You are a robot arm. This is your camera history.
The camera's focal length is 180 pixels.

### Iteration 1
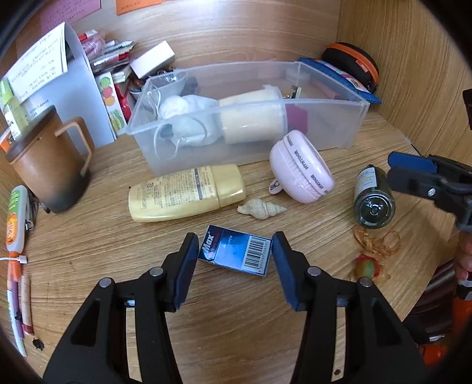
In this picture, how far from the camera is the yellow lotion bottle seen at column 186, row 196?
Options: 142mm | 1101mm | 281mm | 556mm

142mm

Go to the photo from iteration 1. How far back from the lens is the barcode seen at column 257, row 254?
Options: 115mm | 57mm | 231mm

115mm


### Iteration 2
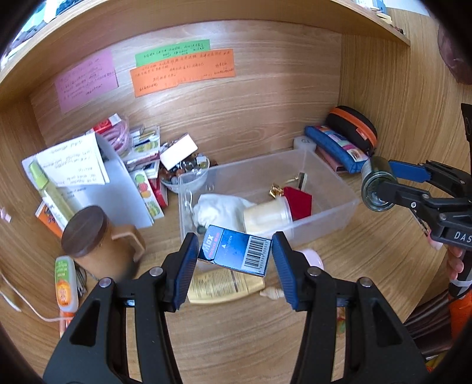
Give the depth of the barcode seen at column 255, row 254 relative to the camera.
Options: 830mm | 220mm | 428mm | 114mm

114mm

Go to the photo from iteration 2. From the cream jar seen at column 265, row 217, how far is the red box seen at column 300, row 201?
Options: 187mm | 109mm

109mm

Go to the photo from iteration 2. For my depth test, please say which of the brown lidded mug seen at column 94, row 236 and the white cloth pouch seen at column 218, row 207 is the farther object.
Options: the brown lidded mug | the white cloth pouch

the white cloth pouch


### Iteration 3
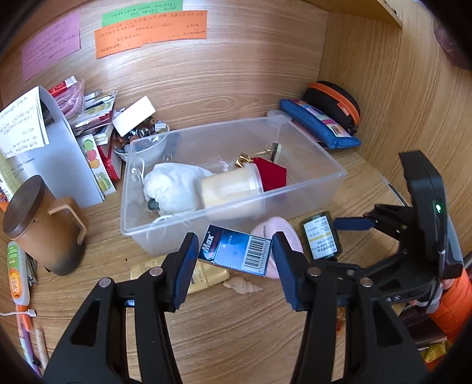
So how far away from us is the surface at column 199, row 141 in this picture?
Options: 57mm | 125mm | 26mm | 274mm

274mm


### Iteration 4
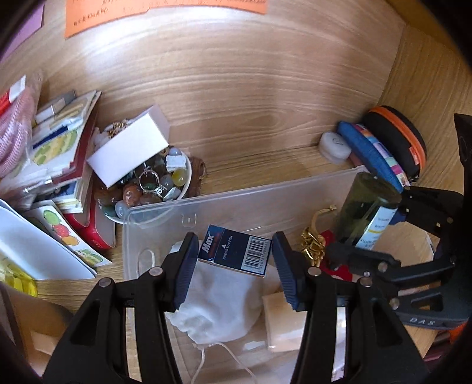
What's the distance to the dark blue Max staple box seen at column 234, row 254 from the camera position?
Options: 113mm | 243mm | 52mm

113mm

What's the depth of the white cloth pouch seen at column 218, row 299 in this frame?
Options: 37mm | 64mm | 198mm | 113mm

113mm

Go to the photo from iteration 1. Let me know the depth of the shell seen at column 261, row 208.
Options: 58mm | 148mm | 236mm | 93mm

148mm

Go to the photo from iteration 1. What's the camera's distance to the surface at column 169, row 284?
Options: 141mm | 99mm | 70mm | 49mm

70mm

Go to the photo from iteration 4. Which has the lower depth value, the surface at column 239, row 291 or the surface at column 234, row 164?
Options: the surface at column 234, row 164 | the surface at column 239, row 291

the surface at column 239, row 291

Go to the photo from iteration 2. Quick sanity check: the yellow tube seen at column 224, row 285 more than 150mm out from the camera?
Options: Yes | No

Yes

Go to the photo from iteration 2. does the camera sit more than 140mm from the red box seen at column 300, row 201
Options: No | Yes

Yes

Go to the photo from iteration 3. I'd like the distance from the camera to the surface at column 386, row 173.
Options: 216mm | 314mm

314mm

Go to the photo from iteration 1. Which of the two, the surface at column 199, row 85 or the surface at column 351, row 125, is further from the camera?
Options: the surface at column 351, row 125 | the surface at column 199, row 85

the surface at column 199, row 85

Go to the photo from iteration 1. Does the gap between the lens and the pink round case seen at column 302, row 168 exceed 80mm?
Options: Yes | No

Yes

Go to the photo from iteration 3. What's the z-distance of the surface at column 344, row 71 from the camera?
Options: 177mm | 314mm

314mm

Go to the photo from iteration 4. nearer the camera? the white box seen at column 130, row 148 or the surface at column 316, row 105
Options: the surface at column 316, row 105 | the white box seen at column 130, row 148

the white box seen at column 130, row 148

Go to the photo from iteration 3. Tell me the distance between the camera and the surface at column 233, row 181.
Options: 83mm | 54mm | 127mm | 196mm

196mm

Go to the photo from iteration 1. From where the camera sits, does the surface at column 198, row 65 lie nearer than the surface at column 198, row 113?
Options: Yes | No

No

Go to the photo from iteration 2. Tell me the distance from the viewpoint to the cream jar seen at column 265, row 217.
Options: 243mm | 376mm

243mm

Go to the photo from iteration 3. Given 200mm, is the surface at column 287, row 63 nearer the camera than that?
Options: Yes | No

No

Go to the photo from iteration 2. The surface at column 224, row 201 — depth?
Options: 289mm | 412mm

289mm

